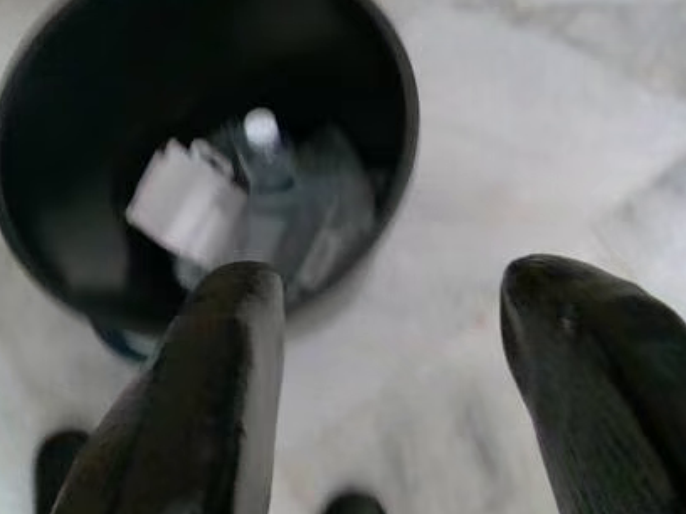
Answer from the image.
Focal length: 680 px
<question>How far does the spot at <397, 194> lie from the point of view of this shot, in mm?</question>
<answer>About 436 millimeters.</answer>
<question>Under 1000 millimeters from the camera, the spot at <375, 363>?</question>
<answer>Yes</answer>
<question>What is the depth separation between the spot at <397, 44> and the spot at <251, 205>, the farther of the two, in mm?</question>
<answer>Roughly 228 millimeters farther from the camera.</answer>
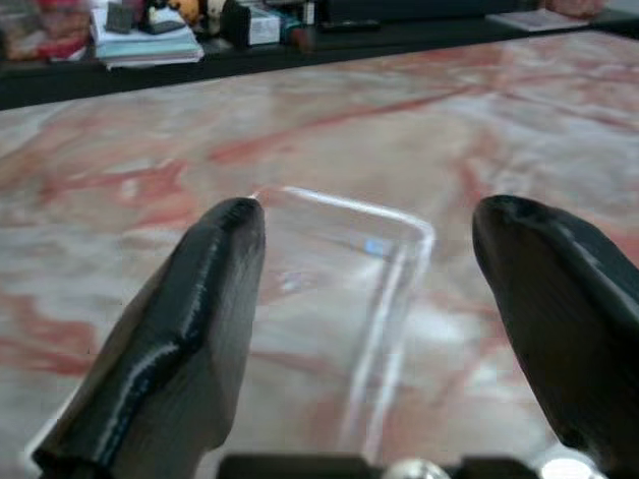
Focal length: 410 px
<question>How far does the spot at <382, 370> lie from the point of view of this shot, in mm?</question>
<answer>About 179 millimeters.</answer>
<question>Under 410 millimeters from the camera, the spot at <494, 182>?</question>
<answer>Yes</answer>
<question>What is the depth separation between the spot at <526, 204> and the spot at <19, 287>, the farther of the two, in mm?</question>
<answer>Roughly 126 millimeters farther from the camera.</answer>
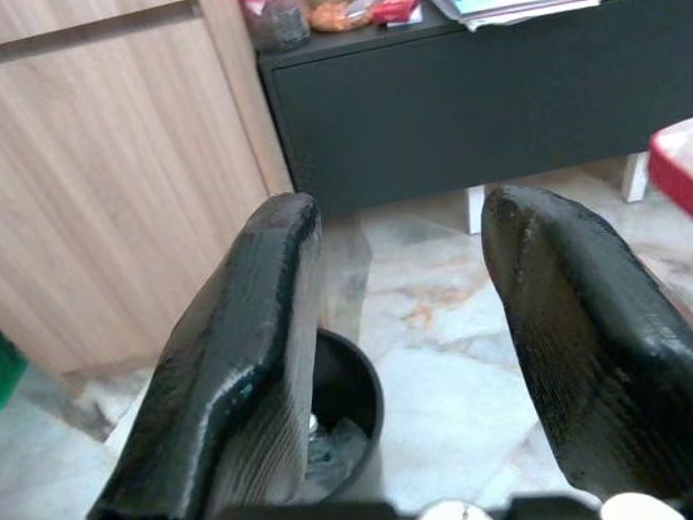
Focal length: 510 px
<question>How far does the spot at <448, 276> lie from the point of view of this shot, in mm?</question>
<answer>About 1180 millimeters.</answer>
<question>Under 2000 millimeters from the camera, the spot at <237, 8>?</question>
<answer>Yes</answer>
